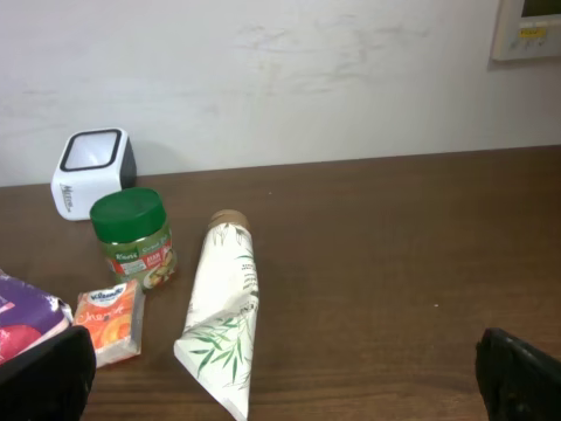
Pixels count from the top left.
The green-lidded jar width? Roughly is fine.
6 centimetres
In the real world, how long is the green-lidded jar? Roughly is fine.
10 centimetres
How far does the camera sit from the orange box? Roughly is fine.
32 centimetres
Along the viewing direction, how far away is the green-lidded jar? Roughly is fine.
34 centimetres
